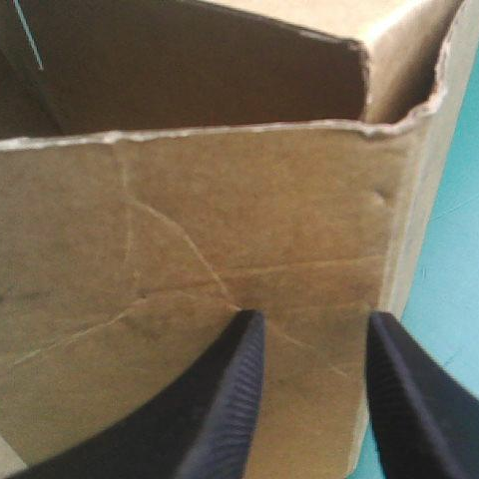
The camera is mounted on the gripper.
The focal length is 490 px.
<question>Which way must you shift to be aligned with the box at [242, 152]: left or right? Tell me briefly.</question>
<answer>Should be left.</answer>
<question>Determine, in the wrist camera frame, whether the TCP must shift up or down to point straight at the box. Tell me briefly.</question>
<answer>Go up to aim at the box.</answer>
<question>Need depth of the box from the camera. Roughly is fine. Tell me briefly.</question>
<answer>It's about 91mm away.</answer>
